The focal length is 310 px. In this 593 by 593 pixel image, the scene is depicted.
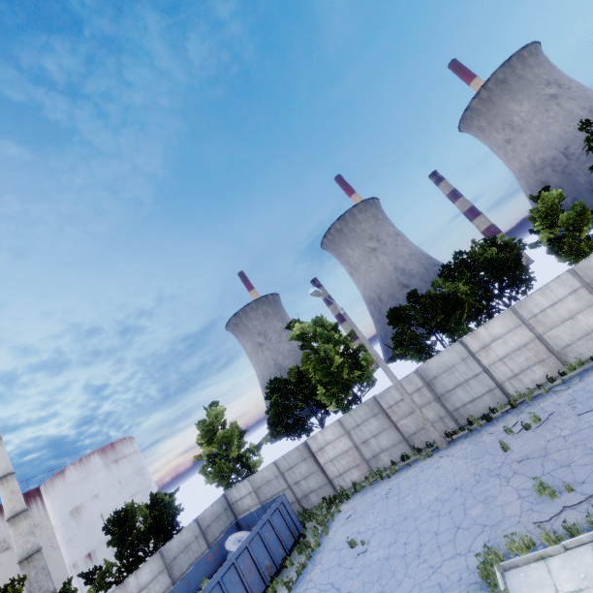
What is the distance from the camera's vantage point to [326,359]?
911 inches

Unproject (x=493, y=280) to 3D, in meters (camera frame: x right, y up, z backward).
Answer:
(13.34, 1.06, -21.02)

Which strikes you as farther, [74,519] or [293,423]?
[74,519]

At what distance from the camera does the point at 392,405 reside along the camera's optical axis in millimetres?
17979

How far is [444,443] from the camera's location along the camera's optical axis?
51.8ft

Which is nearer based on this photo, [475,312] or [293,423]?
[475,312]

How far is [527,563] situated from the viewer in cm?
733

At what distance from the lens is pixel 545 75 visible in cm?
7614

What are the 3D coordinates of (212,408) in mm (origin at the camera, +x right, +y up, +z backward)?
(-7297, -9756, -27010)

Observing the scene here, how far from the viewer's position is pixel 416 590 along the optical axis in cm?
876

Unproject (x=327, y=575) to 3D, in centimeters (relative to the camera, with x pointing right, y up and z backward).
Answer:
(120, -1102, -1235)

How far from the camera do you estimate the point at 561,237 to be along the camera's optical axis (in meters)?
19.2

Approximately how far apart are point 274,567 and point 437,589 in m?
9.72

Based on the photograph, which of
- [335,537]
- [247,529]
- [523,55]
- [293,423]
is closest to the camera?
[335,537]

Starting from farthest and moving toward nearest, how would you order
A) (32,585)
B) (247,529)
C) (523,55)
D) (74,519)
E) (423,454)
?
(523,55), (74,519), (32,585), (247,529), (423,454)

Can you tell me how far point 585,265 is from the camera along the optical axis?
46.9 ft

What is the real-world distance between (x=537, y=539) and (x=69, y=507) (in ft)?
183

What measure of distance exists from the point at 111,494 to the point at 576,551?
2139 inches

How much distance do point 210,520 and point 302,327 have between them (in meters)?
14.7

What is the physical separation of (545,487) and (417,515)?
497cm

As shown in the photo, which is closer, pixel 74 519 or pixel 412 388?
pixel 412 388

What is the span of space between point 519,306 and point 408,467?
10.1m

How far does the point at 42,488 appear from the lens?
147 feet
